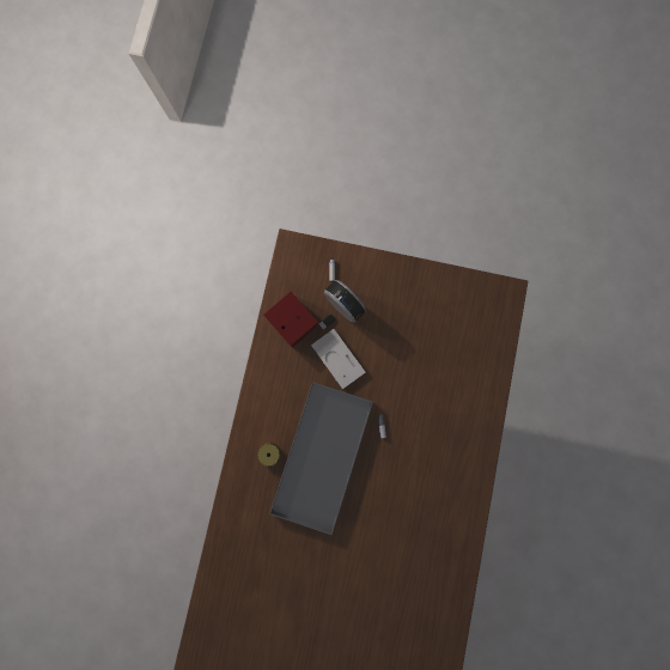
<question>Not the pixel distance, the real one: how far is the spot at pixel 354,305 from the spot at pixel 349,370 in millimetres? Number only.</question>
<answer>133</answer>
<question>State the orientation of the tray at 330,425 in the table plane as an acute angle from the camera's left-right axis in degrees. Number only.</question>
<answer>72</answer>
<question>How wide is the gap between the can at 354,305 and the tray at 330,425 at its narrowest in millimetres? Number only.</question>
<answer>133</answer>
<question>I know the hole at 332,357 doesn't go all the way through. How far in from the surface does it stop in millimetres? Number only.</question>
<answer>3</answer>
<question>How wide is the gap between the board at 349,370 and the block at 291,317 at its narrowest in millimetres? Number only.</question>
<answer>21</answer>
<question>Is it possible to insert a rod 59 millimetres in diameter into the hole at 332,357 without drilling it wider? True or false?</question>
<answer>false</answer>
